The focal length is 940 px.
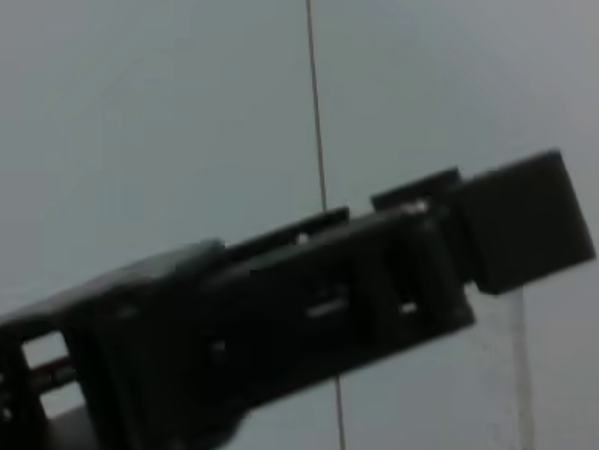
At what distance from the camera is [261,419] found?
610 millimetres

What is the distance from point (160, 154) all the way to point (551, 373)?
0.33 m

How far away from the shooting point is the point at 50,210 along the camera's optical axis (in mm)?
753

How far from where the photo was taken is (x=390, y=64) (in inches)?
23.93

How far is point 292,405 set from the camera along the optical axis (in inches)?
23.58

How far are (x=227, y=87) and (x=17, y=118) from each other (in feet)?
0.73

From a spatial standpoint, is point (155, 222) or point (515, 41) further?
point (155, 222)

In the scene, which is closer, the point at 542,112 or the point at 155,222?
the point at 542,112

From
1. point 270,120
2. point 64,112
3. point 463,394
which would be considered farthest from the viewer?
point 64,112

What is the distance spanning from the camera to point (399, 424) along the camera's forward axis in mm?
557

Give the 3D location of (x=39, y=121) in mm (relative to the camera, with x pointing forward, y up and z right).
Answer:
(781, 87, -219)

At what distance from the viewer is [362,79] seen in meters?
0.62

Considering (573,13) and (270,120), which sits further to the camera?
(270,120)

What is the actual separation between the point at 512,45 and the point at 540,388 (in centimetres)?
20.1

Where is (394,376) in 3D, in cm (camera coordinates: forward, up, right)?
(56.4, -9.0, 5.6)

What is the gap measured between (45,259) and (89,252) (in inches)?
1.86

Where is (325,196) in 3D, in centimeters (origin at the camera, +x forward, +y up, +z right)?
(61.6, 1.9, 1.7)

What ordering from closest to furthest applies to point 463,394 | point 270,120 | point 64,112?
1. point 463,394
2. point 270,120
3. point 64,112

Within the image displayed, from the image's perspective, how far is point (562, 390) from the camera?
512mm

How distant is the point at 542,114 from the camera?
1.795 feet

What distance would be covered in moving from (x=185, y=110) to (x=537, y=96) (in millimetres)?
266

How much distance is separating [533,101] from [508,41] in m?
0.04

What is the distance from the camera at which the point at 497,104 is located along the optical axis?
56.3 cm
